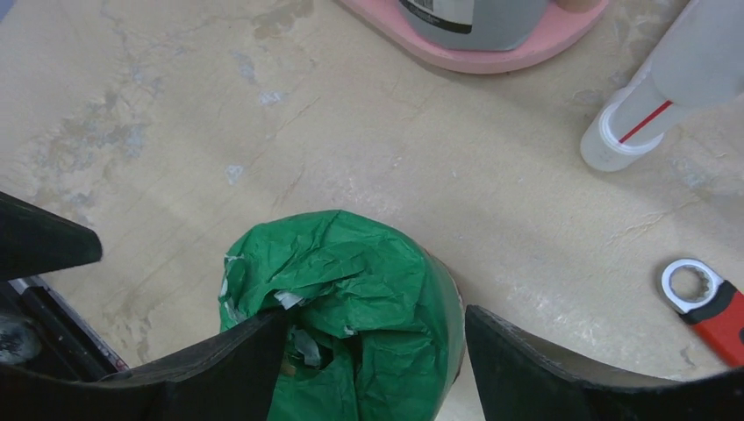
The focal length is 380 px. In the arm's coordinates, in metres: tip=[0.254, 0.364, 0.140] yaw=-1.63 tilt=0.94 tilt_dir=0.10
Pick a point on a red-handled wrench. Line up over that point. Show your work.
Red-handled wrench: pixel (711, 313)
Where the gripper would land: (372, 309)
Error right in the picture ≈ 0.177 m
Error up in the picture ≈ -0.010 m
Picture right, in the arm's axes = (cos(yaw), sin(yaw)) = (cos(-1.63), sin(-1.63)) = (-0.059, -0.998)
Picture up, in the arm's axes = (-sin(yaw), cos(yaw)) = (0.998, -0.059)
Move = error right · picture right + error up · picture up = 0.177 · (-0.059, -0.998) + (-0.010) · (0.998, -0.059) = (-0.020, -0.176) m
New position = tip + move = (0.254, 0.364) + (-0.020, -0.176) = (0.234, 0.188) m
Distance to move = √((-0.020)² + (-0.176)²) = 0.177 m
Lined up to begin with (within 0.02 m)? 0.177 ≥ 0.02, so no
